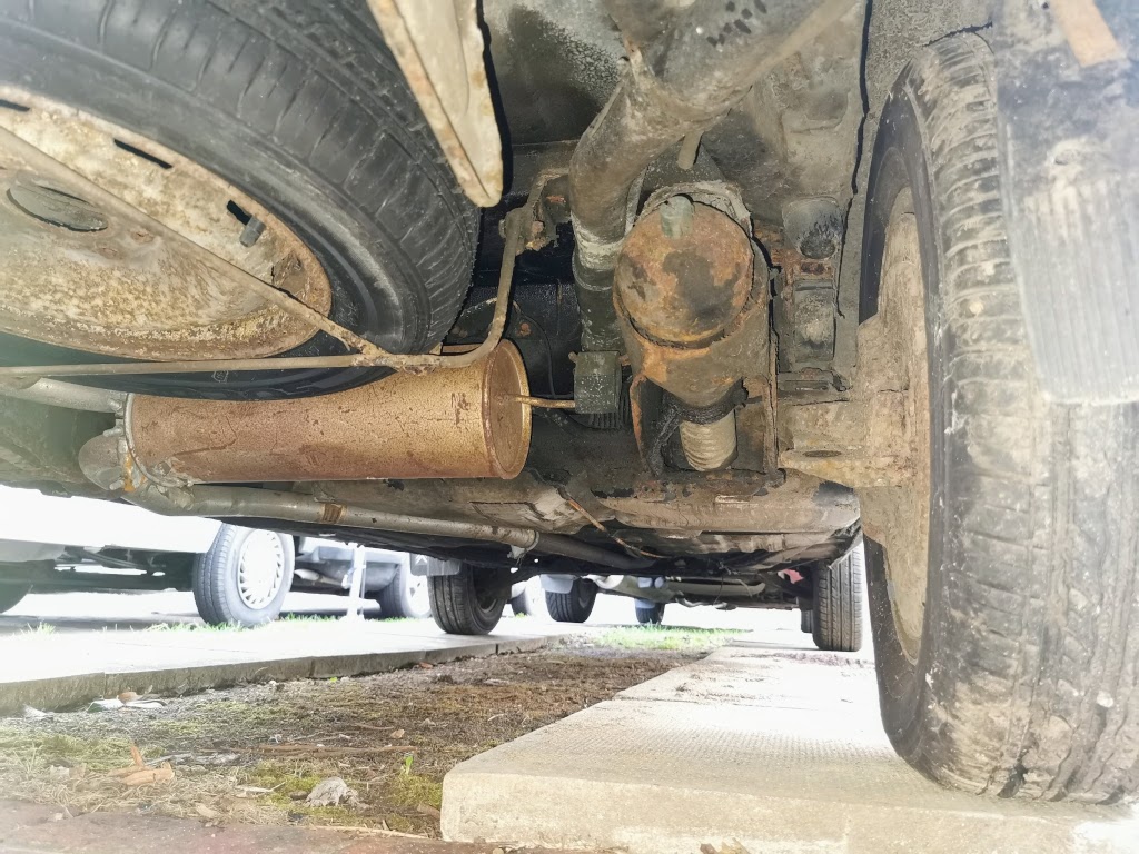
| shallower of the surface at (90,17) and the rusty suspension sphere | The surface at (90,17) |
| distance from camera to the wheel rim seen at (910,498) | 86.2 cm |
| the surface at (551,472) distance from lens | 125.2 cm |
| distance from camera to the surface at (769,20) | 63.1 cm |
